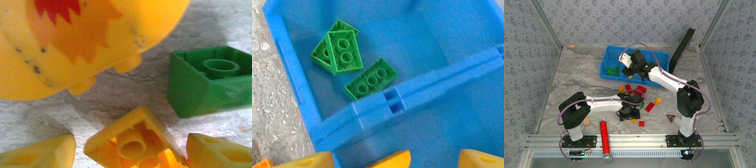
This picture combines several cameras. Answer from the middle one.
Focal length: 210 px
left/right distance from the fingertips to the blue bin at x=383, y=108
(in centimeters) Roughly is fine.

left 1

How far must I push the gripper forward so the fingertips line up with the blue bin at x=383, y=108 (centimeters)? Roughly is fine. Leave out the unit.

7

